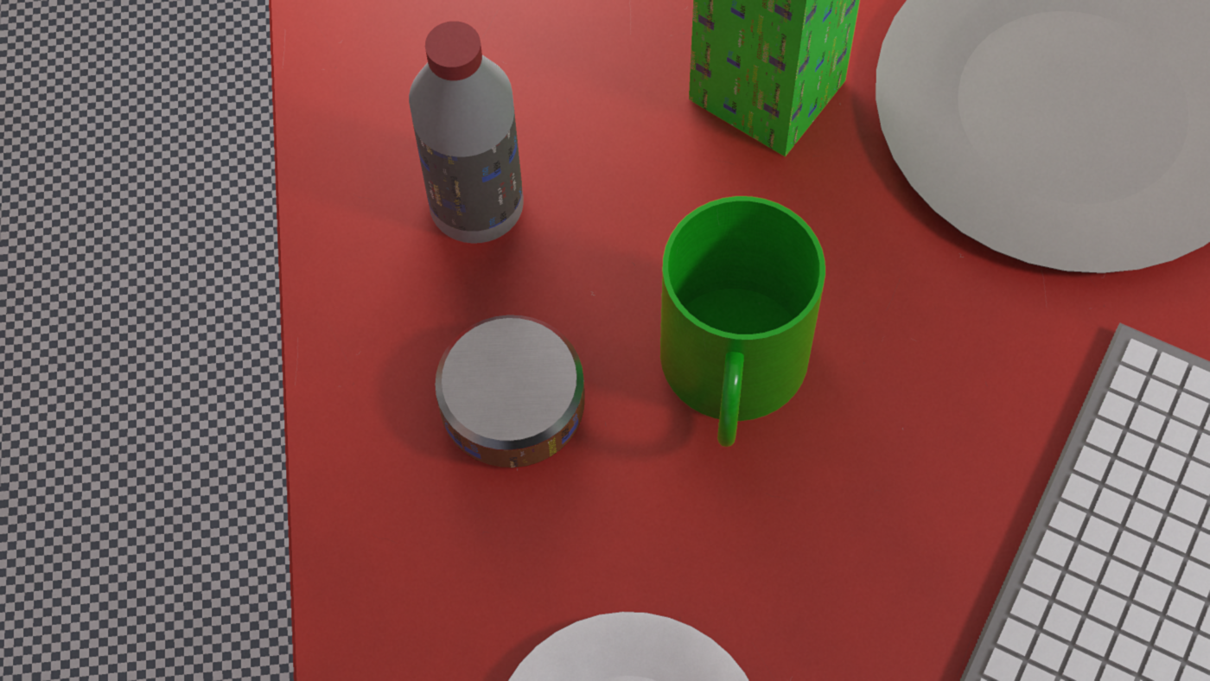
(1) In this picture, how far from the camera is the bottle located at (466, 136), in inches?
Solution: Around 41 inches.
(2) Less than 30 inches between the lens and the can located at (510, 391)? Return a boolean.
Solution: False
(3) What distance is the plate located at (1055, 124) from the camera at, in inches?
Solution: Around 46 inches.
